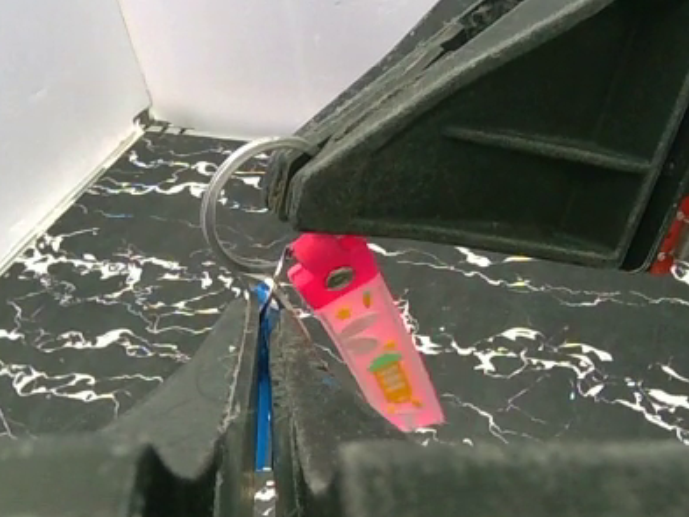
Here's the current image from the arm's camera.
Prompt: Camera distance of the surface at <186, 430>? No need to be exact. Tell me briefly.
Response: It's roughly 3 inches from the lens.

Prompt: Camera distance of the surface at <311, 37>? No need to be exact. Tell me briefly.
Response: It's roughly 29 inches from the lens.

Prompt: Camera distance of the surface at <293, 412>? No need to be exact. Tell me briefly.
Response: It's roughly 3 inches from the lens.

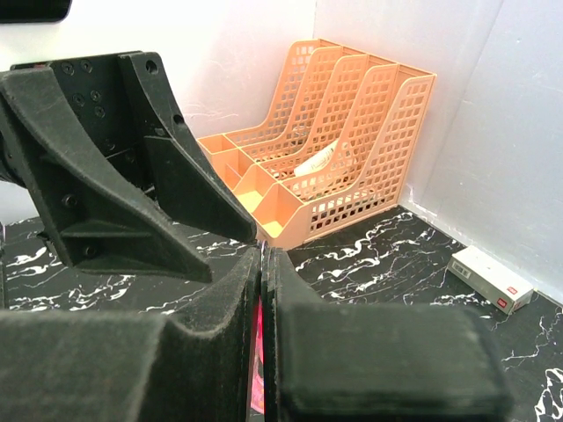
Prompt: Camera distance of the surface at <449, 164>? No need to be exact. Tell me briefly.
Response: It's roughly 26 inches from the lens.

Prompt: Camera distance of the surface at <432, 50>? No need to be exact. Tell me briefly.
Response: It's roughly 25 inches from the lens.

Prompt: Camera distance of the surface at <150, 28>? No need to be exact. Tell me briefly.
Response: It's roughly 25 inches from the lens.

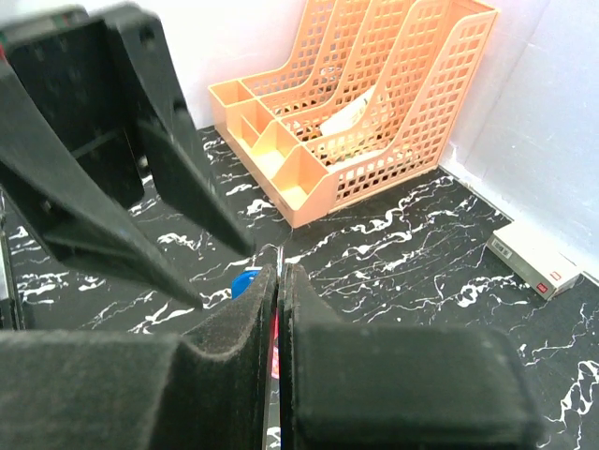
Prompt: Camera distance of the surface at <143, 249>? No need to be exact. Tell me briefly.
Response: It's roughly 6 inches from the lens.

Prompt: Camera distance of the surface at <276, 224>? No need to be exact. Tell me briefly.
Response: It's roughly 23 inches from the lens.

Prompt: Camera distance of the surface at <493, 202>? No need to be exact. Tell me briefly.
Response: It's roughly 25 inches from the lens.

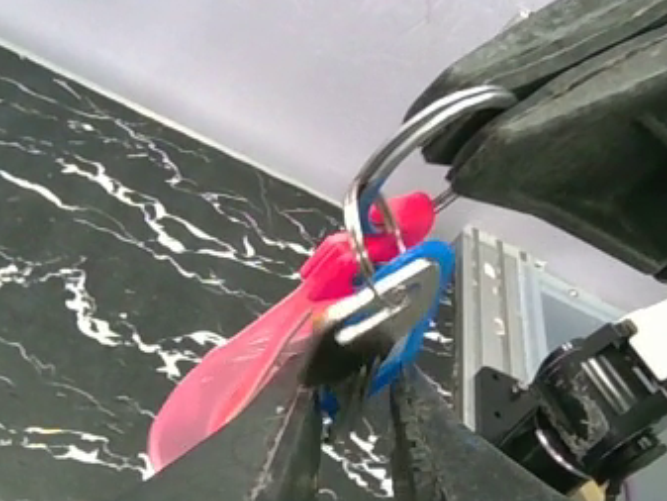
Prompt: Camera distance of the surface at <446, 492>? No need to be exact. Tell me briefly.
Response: It's roughly 3 inches from the lens.

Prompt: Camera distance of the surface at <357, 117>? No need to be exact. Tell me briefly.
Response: It's roughly 28 inches from the lens.

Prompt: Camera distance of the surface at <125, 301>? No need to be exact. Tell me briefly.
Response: It's roughly 21 inches from the lens.

